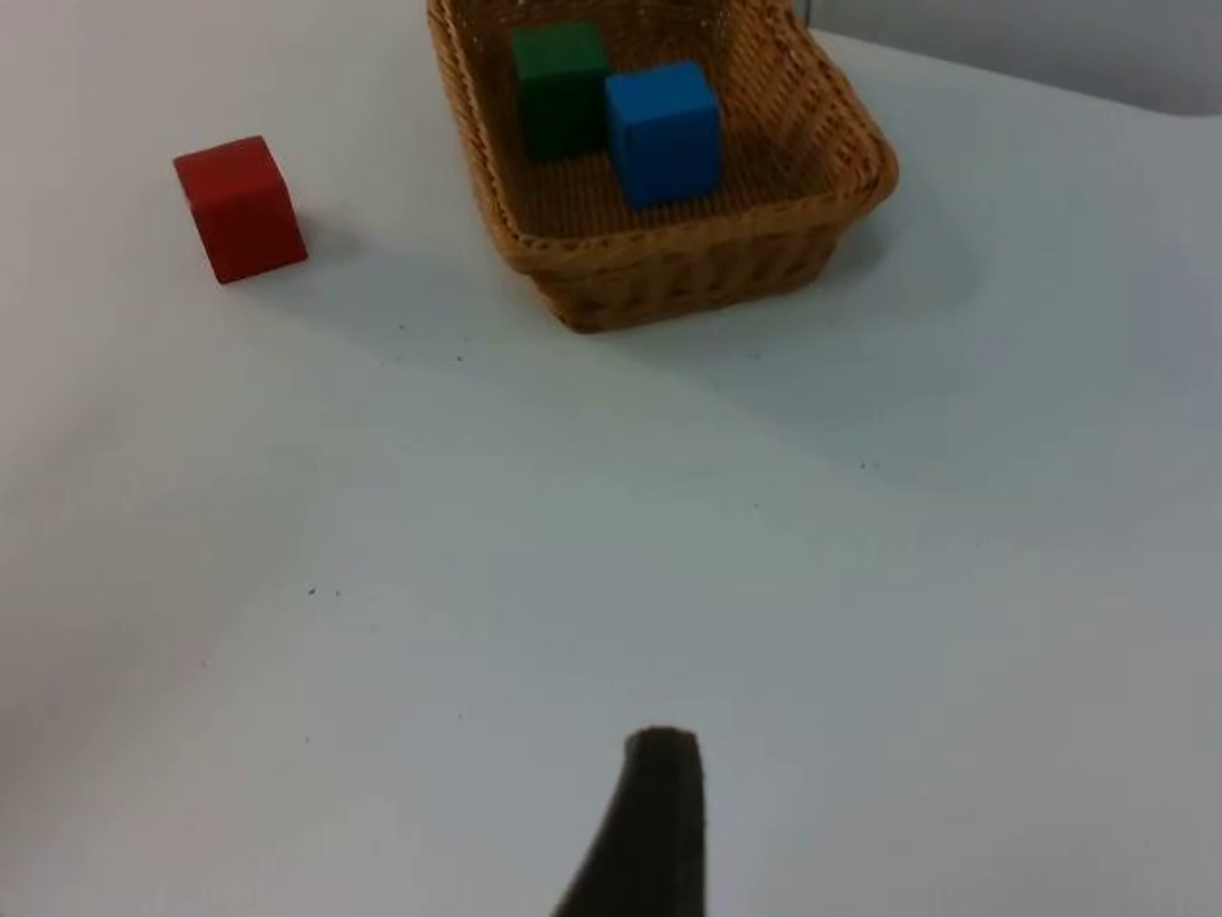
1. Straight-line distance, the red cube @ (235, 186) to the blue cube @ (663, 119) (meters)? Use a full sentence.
A string stretched from the red cube @ (235, 186) to the blue cube @ (663, 119) would measure 0.217 metres.
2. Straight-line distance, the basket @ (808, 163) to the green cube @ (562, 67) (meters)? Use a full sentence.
A string stretched from the basket @ (808, 163) to the green cube @ (562, 67) would measure 0.141 metres.
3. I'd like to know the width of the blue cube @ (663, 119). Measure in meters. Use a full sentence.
The width of the blue cube @ (663, 119) is 0.059 metres.
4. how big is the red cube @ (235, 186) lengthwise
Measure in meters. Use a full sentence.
At full length, the red cube @ (235, 186) measures close to 0.066 metres.
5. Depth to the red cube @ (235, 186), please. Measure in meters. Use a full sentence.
The red cube @ (235, 186) sits 0.588 metres from the camera.
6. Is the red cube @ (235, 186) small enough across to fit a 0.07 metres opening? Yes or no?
yes
